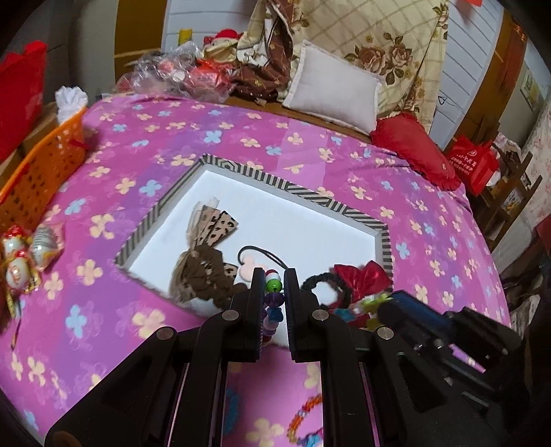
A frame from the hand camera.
- Is the distance from the camera to the spot at [336, 180] smaller than the distance from the camera to the pink flowered bedspread at pixel [103, 193]? Write 1 for yes and 0 for no.
- 0
- camera to the red bow scrunchie at pixel [362, 279] distance pls
Reply in plain English.
- The camera is 10.3 in from the red bow scrunchie at pixel [362, 279].
- depth of the spot at [351, 176]
Reply in plain English.
- 18.0 in.
- Of the brown scrunchie at pixel [203, 279] and the striped tray at pixel [303, 191], which one is farther from the camera? Reply in plain English.
- The striped tray.
- What's the front-to-back distance from the leopard bow at pixel [214, 227] to the spot at [345, 107], relative to the camera? Reply in plain English.
- 18.5 in, approximately.
